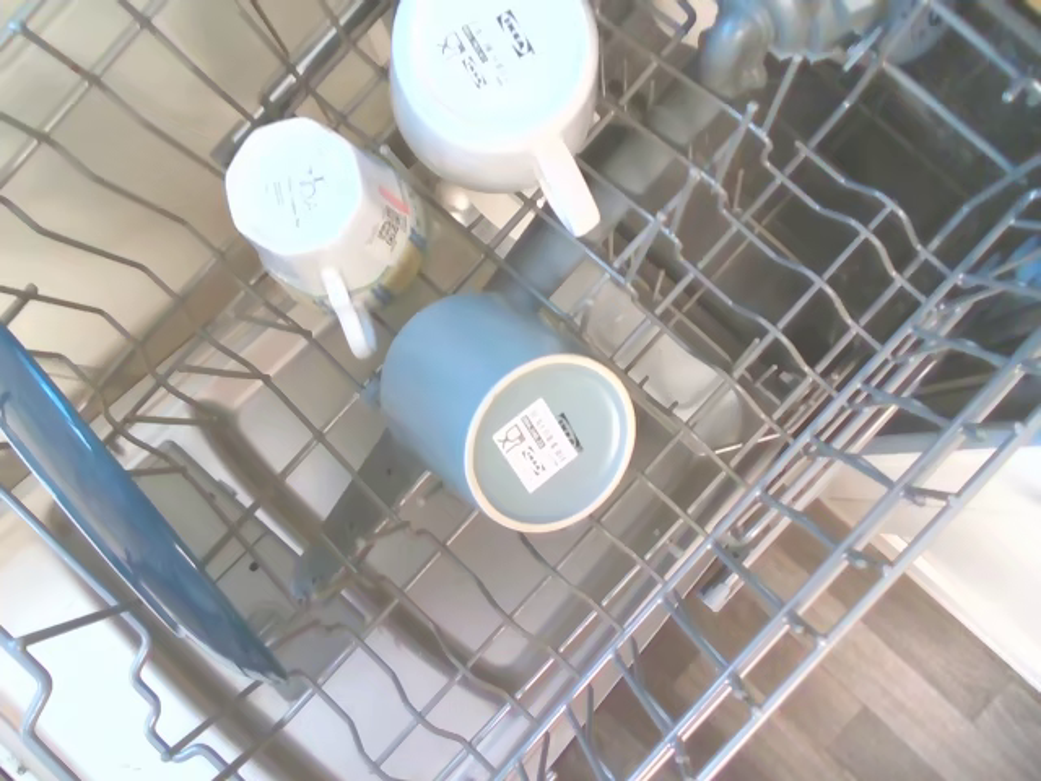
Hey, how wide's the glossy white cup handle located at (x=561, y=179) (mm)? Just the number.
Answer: 18
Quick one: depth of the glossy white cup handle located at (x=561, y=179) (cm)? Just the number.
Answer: 42.1
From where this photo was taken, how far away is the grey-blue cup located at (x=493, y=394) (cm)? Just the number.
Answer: 36.4
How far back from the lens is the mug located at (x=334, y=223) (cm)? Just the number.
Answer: 40.7
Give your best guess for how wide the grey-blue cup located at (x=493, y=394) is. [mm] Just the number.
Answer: 75
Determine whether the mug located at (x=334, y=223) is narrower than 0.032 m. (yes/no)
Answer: no
